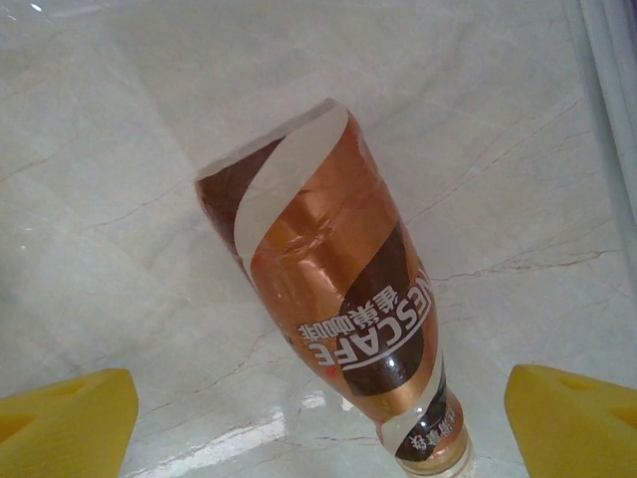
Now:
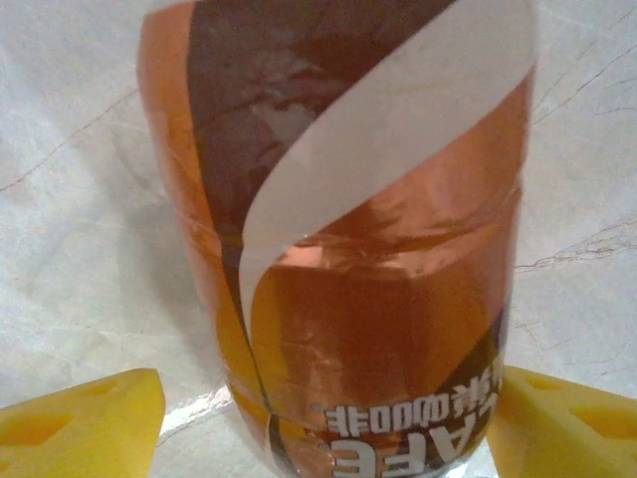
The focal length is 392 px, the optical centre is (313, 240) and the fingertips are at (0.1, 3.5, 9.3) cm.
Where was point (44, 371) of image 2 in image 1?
[148, 321]
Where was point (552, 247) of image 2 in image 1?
[485, 262]
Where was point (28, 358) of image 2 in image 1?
[140, 311]
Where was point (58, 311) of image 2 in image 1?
[163, 281]
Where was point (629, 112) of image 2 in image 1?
[528, 176]
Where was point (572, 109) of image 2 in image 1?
[491, 173]
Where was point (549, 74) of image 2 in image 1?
[474, 152]
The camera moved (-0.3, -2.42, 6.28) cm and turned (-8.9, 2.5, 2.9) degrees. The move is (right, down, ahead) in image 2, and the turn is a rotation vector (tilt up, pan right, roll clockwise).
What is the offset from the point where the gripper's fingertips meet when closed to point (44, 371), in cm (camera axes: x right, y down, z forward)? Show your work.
Match in image 1: (148, 321)
Lens distortion: small
Without the rotation = (148, 321) rotated by (8.9, -2.5, -2.9) degrees = (134, 269)
Disparity in y = 269 - 371 = -102 px
Pixels from centre = 269 - 240 = 29 px
Depth = (focal length * move down - pixels from centre * move ahead) / disparity = (392 * (-2.42) - 29 * 6.28) / (-102) = (-948.64 - 182.12) / (-102) = -1130.76 / (-102) = 11.1 cm
Right of the camera = (x - centre x) * depth / focal length = (44 - 313) * 11.1 / 392 = -7.6 cm
Down from the camera = (y - centre y) * depth / focal length = (371 - 240) * 11.1 / 392 = 3.7 cm
From the fingertips = (right, down, depth) - fingertips = (-7.6, 3.7, 11.1) - (0.1, 3.5, 9.3) = (-7.7, 0.2, 1.8) cm
Between the fingers? no
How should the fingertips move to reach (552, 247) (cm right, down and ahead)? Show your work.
Match in image 1: (485, 262)
Lens distortion: small
Without the rotation = (485, 262) rotated by (8.9, -2.5, -2.9) degrees = (465, 193)
Disparity in x = 465 - 552 = -87 px
Pixels from centre = 465 - 313 = 152 px
Depth = (focal length * move right - pixels from centre * move ahead) / disparity = (392 * (-0.3) - 152 * 6.28) / (-87) = (-117.6 - 954.56) / (-87) = -1072.16 / (-87) = 12.3 cm
Right of the camera = (x - centre x) * depth / focal length = (552 - 313) * 12.3 / 392 = 7.5 cm
Down from the camera = (y - centre y) * depth / focal length = (247 - 240) * 12.3 / 392 = 0.2 cm
From the fingertips = (right, down, depth) - fingertips = (7.5, 0.2, 12.3) - (0.1, 3.5, 9.3) = (7.4, -3.3, 3.0) cm
Between the fingers? no
